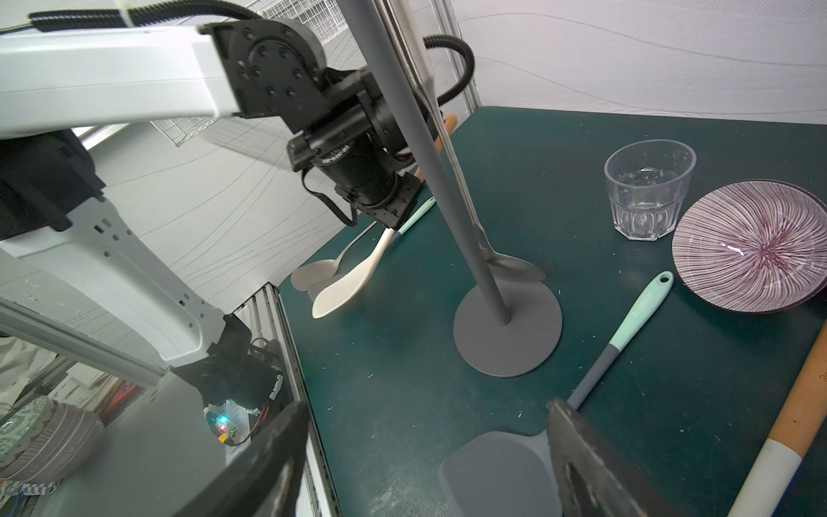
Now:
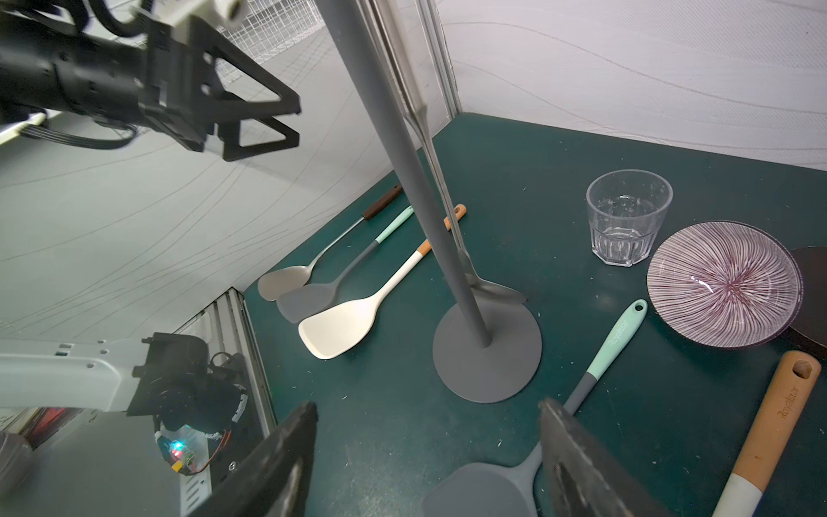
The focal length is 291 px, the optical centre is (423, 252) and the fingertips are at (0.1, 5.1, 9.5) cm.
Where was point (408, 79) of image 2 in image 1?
[414, 52]
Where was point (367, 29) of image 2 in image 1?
[375, 8]
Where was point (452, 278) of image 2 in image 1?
[469, 256]
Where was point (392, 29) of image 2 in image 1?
[399, 12]
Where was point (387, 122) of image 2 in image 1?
[397, 94]
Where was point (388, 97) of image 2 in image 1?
[394, 67]
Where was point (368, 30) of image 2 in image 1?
[376, 8]
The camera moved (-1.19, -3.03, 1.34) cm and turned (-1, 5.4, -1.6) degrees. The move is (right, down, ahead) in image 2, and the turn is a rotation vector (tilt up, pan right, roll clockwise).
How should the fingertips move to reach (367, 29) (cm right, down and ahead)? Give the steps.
Match in image 1: (375, 8)
Lens distortion: small, but non-square pixels can throw off triangulation
Estimated depth: about 15.2 cm
Right of the camera: about -3.0 cm
Down from the camera: about -10.9 cm
Offset = (right, down, depth) - fingertips = (-3.0, -10.9, 15.2) - (0.1, 5.1, 9.5) = (-3.1, -16.0, 5.7) cm
Between the fingers? no
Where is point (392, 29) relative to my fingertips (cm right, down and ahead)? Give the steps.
Match in image 1: (399, 12)
Lens distortion: small, but non-square pixels can throw off triangulation
Estimated depth: about 17.2 cm
Right of the camera: about -1.9 cm
Down from the camera: about -12.3 cm
Offset = (right, down, depth) - fingertips = (-1.9, -12.3, 17.2) - (0.1, 5.1, 9.5) = (-2.0, -17.4, 7.7) cm
Between the fingers? no
